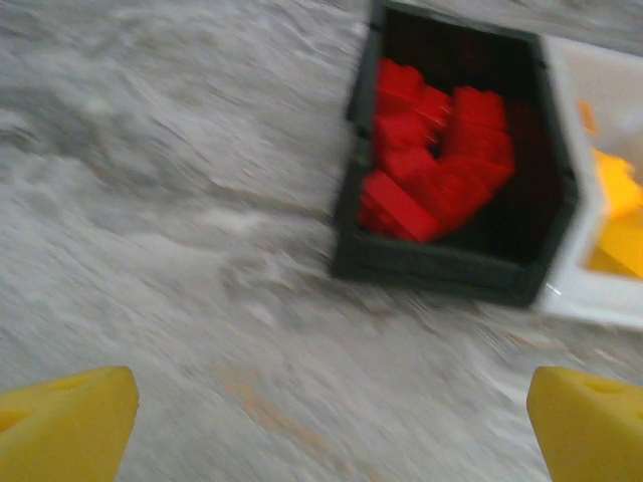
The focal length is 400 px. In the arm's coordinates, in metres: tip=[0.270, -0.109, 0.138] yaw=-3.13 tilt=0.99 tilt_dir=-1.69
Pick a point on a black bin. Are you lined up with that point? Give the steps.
Black bin: pixel (432, 269)
Spot straight below the gripper: (283, 432)
Gap right in the picture ≈ 0.073 m
Gap up in the picture ≈ 0.078 m
Picture right, in the arm's axes = (cos(yaw), sin(yaw)) = (cos(-3.13), sin(-3.13)) = (-1.000, -0.012)
Picture up, in the arm's axes = (-sin(yaw), cos(yaw)) = (0.012, -1.000)
Move = gap right × picture right + gap up × picture up = 0.073 × (-1.000, -0.012) + 0.078 × (0.012, -1.000) = (-0.072, -0.079) m
Goal = tip + move = (0.270, -0.109) + (-0.072, -0.079) = (0.198, -0.188) m
Distance to move = √((-0.072)² + (-0.079)²) = 0.107 m
Lined up (within 0.02 m)? 0.107 ≥ 0.02, so no
